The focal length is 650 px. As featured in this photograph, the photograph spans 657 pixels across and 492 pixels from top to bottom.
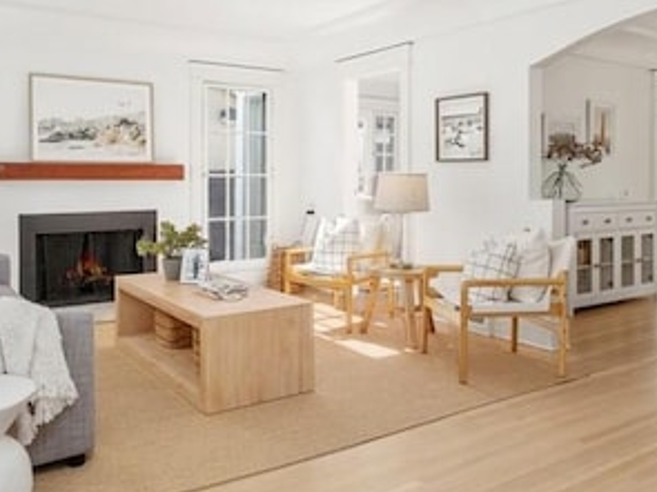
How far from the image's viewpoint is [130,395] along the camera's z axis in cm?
347

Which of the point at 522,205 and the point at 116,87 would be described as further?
the point at 116,87

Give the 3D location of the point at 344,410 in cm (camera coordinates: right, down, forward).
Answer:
(7, 78, 325)

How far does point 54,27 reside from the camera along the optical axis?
203 inches

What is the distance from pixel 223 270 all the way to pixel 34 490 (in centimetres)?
394

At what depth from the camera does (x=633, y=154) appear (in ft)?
20.8

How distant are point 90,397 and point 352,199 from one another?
389 cm

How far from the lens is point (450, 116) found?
505cm

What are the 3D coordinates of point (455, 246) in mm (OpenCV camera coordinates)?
(994, -20, 5151)

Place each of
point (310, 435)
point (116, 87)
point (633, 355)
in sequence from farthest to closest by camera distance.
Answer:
point (116, 87)
point (633, 355)
point (310, 435)

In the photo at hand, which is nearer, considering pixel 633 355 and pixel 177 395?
pixel 177 395

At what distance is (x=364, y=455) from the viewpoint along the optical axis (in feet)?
9.14

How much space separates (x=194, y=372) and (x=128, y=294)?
3.81ft

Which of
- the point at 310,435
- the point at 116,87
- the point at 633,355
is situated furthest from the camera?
the point at 116,87

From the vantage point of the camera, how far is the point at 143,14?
515 centimetres

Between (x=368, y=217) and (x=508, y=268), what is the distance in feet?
6.60

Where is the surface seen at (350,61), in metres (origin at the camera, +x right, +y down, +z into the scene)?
(0.21, -1.75, 5.95)

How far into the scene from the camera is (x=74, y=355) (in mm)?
2620

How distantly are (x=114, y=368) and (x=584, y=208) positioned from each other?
12.5 ft

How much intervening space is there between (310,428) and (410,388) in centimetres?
76

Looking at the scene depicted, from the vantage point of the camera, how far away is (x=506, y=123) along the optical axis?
183 inches

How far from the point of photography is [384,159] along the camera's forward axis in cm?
783

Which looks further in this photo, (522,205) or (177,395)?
(522,205)
